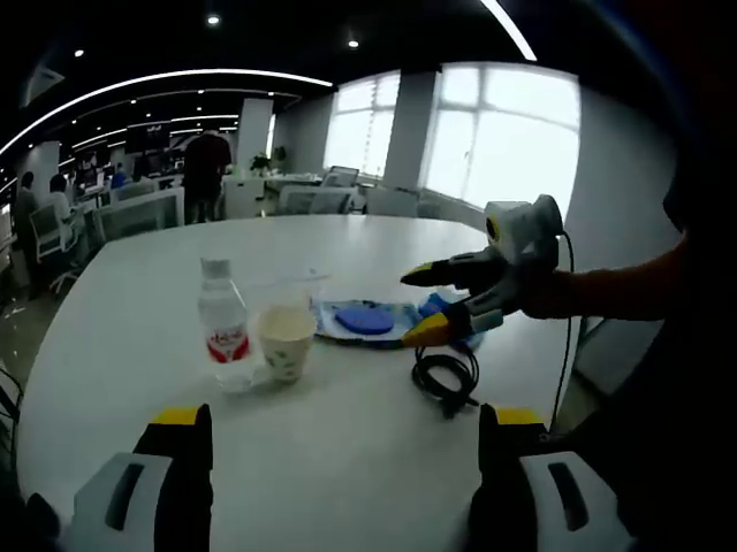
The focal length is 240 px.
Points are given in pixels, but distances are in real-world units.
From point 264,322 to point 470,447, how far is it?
0.313 meters

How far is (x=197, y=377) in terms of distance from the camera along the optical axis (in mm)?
282

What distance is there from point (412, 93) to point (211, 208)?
3.011 metres

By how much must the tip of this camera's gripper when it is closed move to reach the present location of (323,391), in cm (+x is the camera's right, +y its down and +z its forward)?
(-4.2, 8.3, 18.4)

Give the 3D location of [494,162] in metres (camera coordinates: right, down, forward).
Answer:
(1.455, -1.363, 2.008)

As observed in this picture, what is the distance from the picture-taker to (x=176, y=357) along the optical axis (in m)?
0.302

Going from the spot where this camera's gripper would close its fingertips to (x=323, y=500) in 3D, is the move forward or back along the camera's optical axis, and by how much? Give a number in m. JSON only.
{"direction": "forward", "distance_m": 0.056}

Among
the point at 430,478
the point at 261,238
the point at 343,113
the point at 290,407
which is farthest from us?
the point at 343,113

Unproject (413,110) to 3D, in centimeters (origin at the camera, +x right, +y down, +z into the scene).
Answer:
(77.7, -243.9, 256.2)

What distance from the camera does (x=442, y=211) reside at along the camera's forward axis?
2667 mm

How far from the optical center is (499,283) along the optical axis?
0.217 meters

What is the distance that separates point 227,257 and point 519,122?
2751 millimetres

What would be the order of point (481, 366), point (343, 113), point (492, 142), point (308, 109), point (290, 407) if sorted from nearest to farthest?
point (290, 407)
point (481, 366)
point (492, 142)
point (343, 113)
point (308, 109)

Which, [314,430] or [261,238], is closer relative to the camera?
[314,430]

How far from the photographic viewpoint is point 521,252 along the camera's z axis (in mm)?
180

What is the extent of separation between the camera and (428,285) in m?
0.277

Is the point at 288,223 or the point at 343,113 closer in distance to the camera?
the point at 288,223

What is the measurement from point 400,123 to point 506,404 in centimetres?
360.9

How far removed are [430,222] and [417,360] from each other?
42.28 inches

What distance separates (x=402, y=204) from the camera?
1.654m

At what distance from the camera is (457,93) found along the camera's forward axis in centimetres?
204.5

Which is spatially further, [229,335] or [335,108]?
[335,108]

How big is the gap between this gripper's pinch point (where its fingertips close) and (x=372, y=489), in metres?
0.177

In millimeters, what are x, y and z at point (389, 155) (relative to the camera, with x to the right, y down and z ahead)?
(488, -1988, 3152)

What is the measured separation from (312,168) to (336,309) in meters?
5.101

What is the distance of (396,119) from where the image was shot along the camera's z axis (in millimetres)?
2837

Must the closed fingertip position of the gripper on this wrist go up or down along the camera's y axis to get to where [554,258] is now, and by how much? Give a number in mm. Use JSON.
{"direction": "up", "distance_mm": 83}
